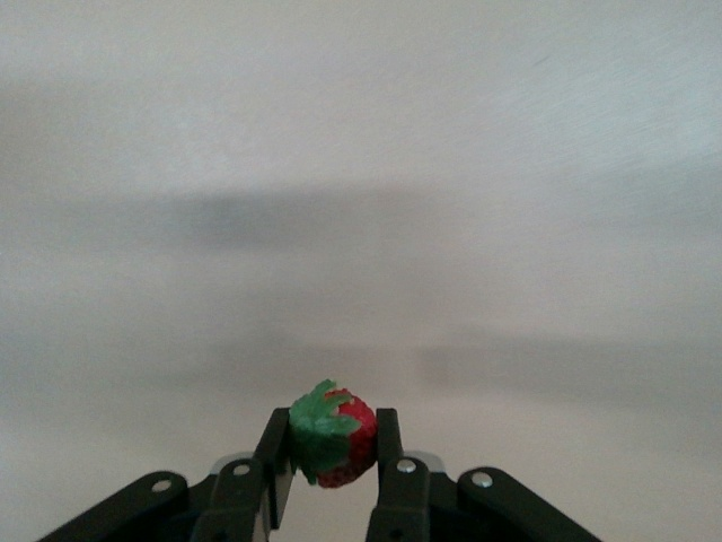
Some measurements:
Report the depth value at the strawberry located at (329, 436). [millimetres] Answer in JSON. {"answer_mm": 128}
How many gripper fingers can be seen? There are two gripper fingers in view.
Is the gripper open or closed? The gripper is partly closed, with its fingers gripping an object.
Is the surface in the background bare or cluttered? Bare
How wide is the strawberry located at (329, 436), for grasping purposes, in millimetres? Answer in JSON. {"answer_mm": 29}
